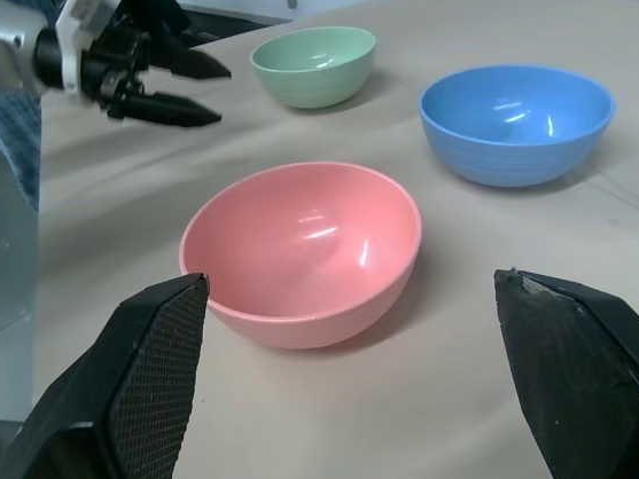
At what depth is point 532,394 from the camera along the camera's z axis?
0.08 metres

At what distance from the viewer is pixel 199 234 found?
25.1 centimetres

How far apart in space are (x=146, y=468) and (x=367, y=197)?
0.23 m

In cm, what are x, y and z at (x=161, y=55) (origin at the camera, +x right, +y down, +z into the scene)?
(-13.5, -15.7, 37.8)

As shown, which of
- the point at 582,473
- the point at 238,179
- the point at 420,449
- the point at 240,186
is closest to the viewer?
the point at 582,473

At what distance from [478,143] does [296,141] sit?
19.1cm

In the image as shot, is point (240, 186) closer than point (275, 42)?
Yes

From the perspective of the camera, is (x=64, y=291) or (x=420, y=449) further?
(x=64, y=291)

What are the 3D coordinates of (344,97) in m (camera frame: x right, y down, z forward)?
(0.025, -0.141, 0.448)

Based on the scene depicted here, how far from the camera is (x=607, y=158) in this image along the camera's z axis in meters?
0.34

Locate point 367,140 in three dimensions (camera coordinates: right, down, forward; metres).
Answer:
(0.043, -0.090, 0.410)

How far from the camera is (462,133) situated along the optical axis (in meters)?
0.36

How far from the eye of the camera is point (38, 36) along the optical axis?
12.83 inches

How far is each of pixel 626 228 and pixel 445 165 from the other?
13.1 centimetres

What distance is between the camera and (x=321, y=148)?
0.41 meters

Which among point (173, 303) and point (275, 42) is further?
point (275, 42)

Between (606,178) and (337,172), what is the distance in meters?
0.20

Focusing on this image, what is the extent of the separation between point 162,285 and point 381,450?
0.15m

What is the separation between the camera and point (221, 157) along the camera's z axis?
0.42 metres

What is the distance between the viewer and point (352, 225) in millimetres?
296

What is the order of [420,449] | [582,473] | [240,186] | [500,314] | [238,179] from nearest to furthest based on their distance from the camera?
[582,473] → [500,314] → [420,449] → [240,186] → [238,179]

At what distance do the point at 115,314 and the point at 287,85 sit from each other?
395mm

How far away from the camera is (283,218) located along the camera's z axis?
11.55 inches
